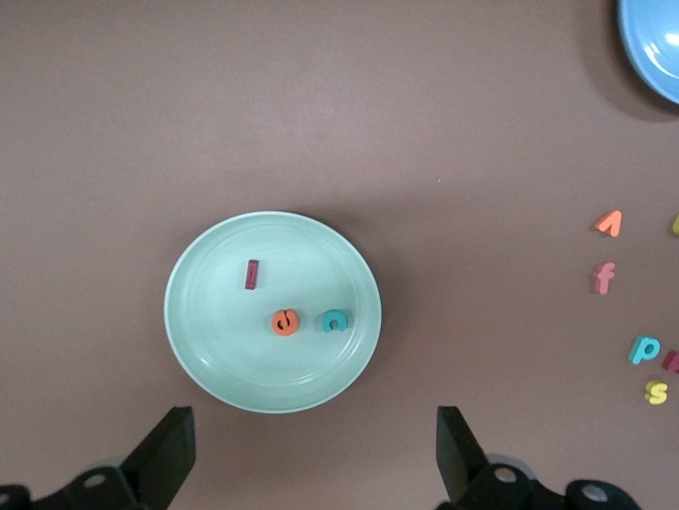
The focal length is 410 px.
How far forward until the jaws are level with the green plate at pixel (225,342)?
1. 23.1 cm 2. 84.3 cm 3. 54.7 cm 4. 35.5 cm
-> 1
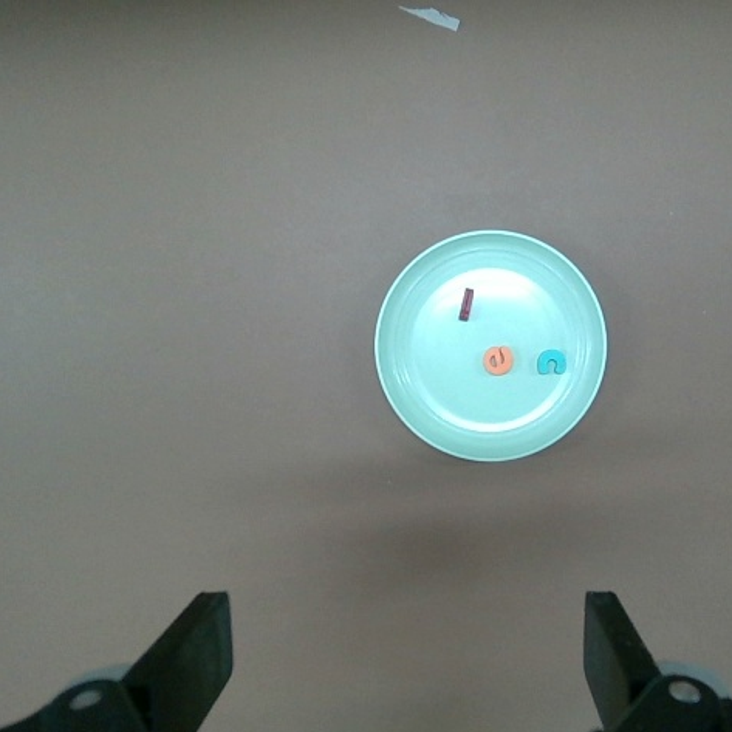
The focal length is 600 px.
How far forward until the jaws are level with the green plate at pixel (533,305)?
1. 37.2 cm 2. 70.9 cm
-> 1
